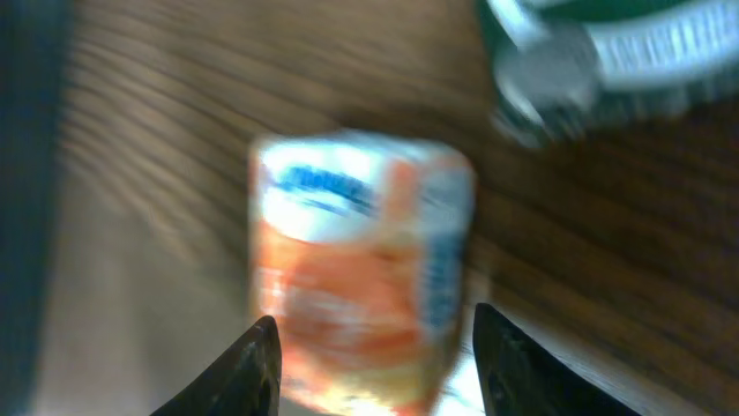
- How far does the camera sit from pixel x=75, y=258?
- Roughly 0.230m from the viewpoint.
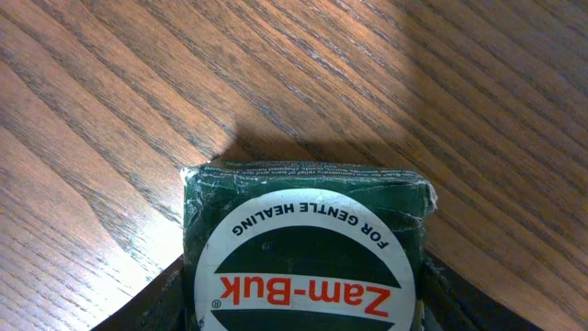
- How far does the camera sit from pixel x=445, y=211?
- Roughly 0.096m from the viewpoint.
